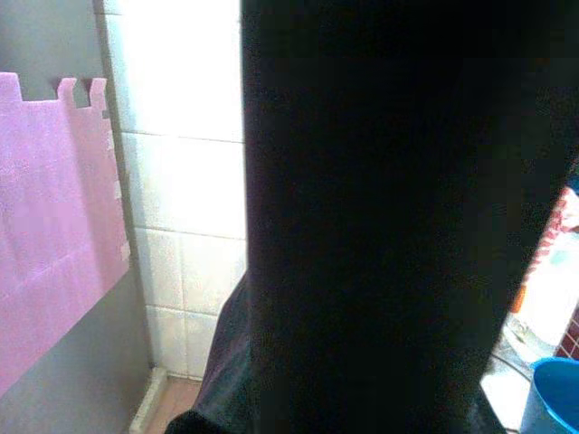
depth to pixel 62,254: 61.1 centimetres
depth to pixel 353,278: 6.8 centimetres
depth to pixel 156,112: 82.3 centimetres
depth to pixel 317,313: 7.1 centimetres
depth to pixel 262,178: 6.2 centimetres
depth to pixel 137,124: 84.0 centimetres
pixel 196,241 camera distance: 93.5 centimetres
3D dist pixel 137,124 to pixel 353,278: 87.6 centimetres
